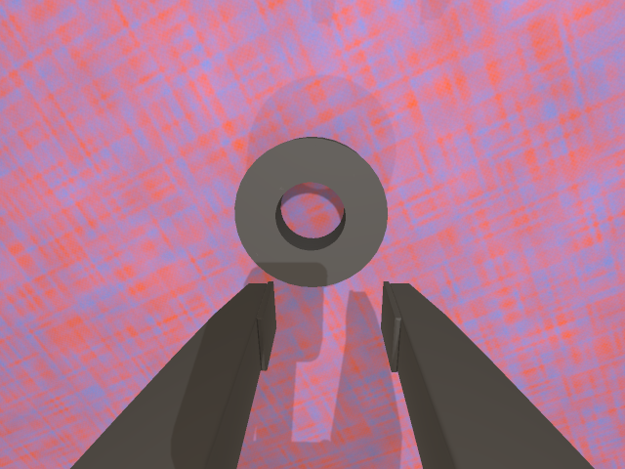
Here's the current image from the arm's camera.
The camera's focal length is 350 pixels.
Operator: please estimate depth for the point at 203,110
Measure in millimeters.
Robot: It's roughly 166 mm from the lens.
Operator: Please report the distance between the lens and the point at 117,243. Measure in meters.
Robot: It's 0.188 m away.
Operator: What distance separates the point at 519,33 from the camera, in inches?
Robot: It's roughly 5.9 in from the lens.
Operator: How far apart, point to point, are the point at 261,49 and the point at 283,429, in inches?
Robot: 8.5 in or so.
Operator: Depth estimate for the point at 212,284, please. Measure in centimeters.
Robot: Somewhere near 19.3 cm.
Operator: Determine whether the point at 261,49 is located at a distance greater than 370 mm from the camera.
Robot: No
